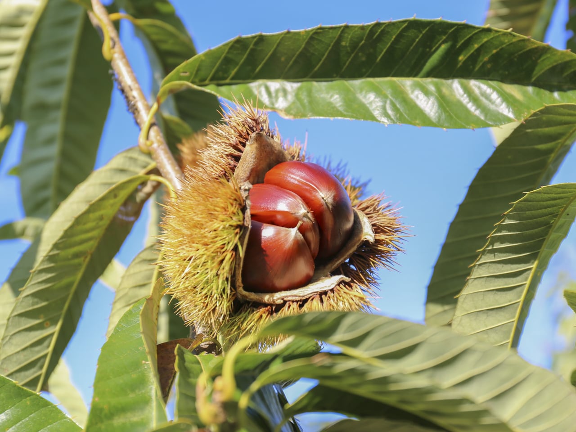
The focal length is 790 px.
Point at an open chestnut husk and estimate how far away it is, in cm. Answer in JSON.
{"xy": [269, 233], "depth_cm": 25.3}
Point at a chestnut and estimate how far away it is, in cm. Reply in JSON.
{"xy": [318, 200], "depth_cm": 26.1}
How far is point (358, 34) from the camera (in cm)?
27.6
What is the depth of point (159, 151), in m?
0.31
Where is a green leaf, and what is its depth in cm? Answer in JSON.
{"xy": [135, 284], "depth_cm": 31.0}
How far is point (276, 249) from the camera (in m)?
0.25
